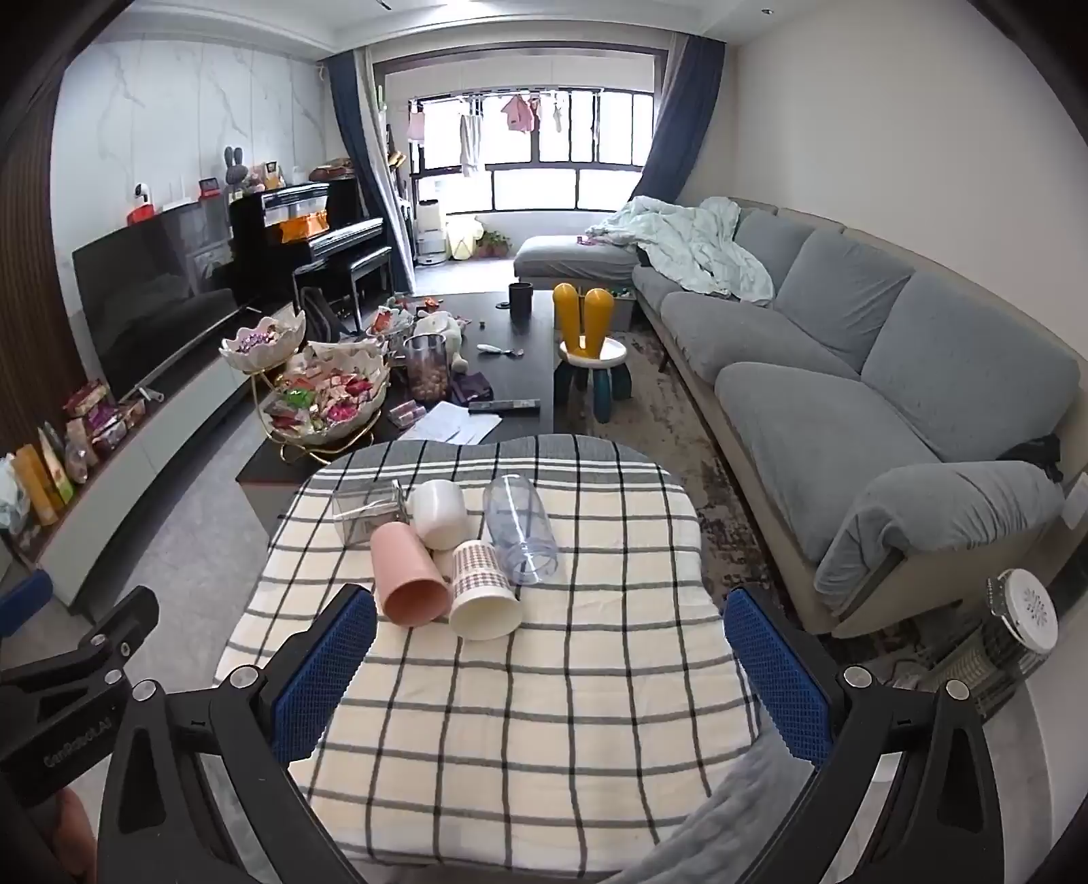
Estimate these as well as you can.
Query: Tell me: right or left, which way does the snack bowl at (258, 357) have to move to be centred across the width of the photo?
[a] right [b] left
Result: a
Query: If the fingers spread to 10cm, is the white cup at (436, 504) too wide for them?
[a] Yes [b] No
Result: b
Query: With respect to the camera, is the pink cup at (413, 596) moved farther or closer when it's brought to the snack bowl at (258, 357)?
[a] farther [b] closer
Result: a
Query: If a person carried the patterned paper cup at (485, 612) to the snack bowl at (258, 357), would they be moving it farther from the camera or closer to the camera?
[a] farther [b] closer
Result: a
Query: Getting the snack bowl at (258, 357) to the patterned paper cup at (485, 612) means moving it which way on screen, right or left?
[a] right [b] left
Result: a
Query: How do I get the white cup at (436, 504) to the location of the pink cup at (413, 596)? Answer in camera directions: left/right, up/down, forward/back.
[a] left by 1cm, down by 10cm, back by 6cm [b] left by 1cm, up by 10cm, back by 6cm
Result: a
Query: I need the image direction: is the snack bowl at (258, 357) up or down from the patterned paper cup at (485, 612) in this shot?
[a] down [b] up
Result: b
